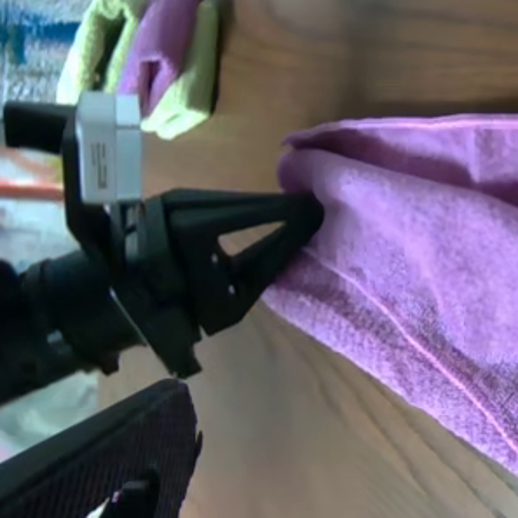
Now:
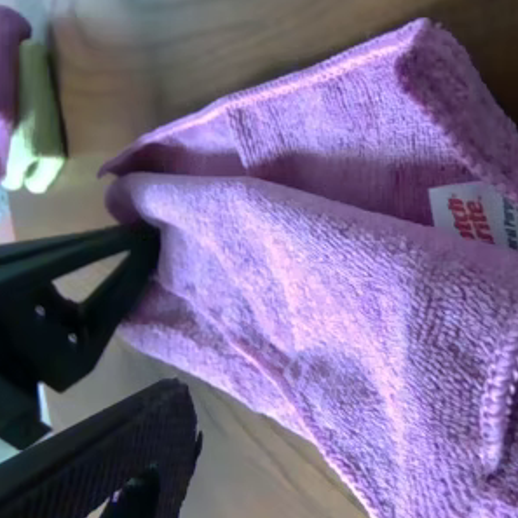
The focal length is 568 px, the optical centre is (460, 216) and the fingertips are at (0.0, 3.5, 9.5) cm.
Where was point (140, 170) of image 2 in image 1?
[322, 148]
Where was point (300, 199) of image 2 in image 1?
out of view
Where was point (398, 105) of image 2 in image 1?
out of view
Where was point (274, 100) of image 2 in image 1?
out of view
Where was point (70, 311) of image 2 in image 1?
[227, 263]
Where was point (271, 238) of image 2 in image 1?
out of view
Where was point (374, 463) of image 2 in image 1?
out of view
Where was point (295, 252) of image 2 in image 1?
out of view
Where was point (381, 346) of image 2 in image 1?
out of view
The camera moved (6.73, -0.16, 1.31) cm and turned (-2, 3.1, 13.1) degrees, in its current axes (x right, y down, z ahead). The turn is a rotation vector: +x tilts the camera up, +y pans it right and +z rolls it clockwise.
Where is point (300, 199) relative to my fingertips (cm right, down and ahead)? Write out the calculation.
Same point in image 1: out of view, so can't triangulate
Estimated depth: about 16.6 cm
Right of the camera = (x - centre x) * depth / focal length = (300 - 460) * 16.6 / 568 = -4.7 cm
Down from the camera = (y - centre y) * depth / focal length = (199 - 216) * 16.6 / 568 = -0.5 cm
Offset = (right, down, depth) - fingertips = (-4.7, -0.5, 16.6) - (0.0, 3.5, 9.5) = (-4.7, -4.0, 7.1) cm
Would closing now pinch that exact spot? no
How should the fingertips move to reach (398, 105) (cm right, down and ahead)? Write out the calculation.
Same point in image 1: out of view, so can't triangulate
Estimated depth: about 14.5 cm
Right of the camera = (x - centre x) * depth / focal length = (398 - 460) * 14.5 / 568 = -1.6 cm
Down from the camera = (y - centre y) * depth / focal length = (105 - 216) * 14.5 / 568 = -2.8 cm
Offset = (right, down, depth) - fingertips = (-1.6, -2.8, 14.5) - (0.0, 3.5, 9.5) = (-1.6, -6.3, 5.0) cm
Would closing now pinch that exact spot? no
